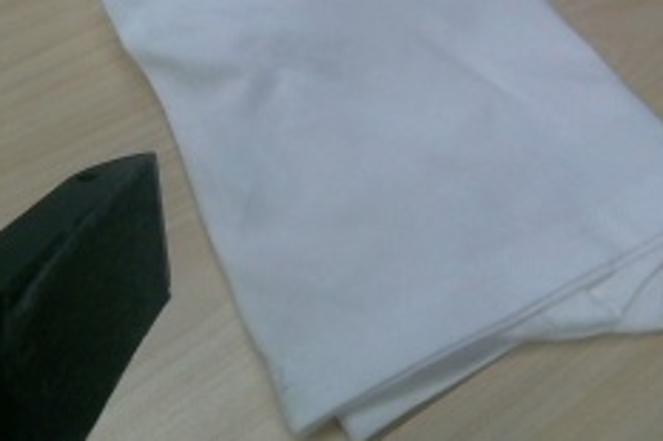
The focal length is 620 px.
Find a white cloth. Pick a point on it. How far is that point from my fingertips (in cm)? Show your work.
Where the fingertips would meet: at (422, 180), depth ~ 11.4 cm
White cloth: at (451, 194), depth ~ 22.0 cm
Forward = object depth - fingertip depth = 22.0 - 11.4 = 10.6 cm
Right of the fingertips ~ 1.9 cm
Down from the fingertips ~ 1.2 cm
Distance = sqrt(forward**2 + right**2 + down**2) = sqrt(10.6**2 + 1.9**2 + 1.2**2) = 10.8 cm
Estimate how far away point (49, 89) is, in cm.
25.2
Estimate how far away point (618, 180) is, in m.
0.225
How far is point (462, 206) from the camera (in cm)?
21.8
